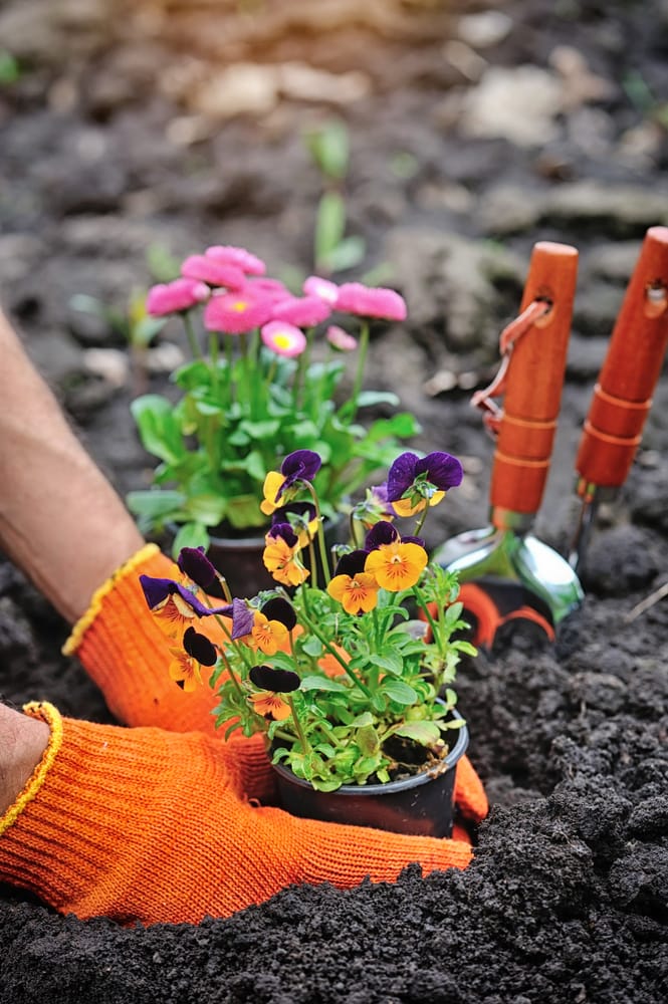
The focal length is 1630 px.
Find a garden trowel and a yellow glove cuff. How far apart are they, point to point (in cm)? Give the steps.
Garden trowel: at (521, 465), depth ≈ 96.5 cm
Yellow glove cuff: at (102, 594), depth ≈ 95.1 cm
Gap in the image plane ≈ 25.8 cm
Depth gap = 96.5 - 95.1 = 1.4 cm
Distance = √(gap in the image plane² + depth gap²) = √(25.8² + 1.4²) = 25.8 cm
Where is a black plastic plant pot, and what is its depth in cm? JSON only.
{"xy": [381, 799], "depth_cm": 82.7}
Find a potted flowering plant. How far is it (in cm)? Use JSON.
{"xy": [338, 652], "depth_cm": 85.2}
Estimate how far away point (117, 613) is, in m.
0.947
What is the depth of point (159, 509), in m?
1.055
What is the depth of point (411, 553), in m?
0.778
